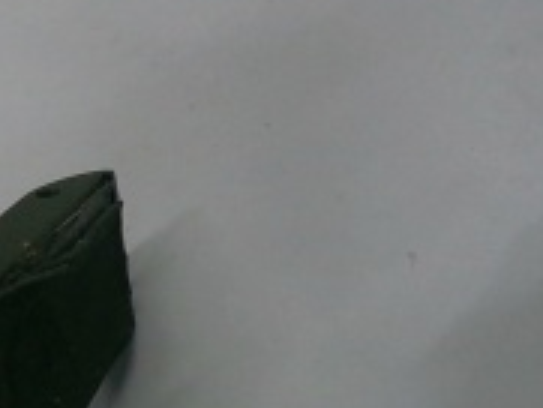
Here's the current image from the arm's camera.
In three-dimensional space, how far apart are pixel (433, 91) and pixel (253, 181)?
Roughly 0.038 meters.
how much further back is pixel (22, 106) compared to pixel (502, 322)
Roughly 0.026 meters.
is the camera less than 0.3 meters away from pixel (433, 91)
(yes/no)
Yes.
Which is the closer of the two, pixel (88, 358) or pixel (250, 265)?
Pixel (88, 358).
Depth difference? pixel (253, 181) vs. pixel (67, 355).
Roughly 0.038 meters.
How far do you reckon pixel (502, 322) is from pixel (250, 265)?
Roughly 0.041 meters.
